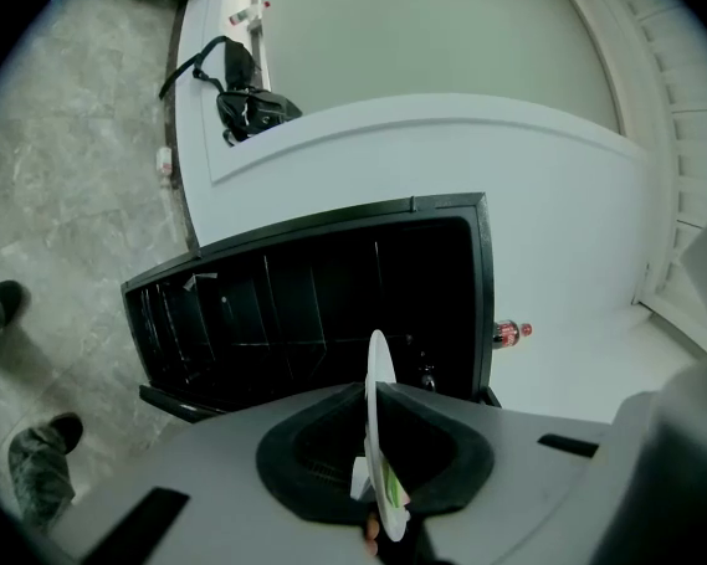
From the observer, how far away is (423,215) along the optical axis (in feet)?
0.70

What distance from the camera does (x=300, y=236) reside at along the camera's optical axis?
0.824ft

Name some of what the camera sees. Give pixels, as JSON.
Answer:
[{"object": "plate", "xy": [373, 429]}]

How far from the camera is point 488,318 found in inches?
8.41

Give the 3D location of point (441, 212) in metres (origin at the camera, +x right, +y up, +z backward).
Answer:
(0.107, 0.087, -0.208)

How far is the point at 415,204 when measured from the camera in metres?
0.21

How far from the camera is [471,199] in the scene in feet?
0.64

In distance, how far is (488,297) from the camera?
0.21m

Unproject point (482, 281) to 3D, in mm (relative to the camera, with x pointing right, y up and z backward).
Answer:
(165, 3, -208)

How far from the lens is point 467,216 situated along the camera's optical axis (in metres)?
0.20

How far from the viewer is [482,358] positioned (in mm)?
223
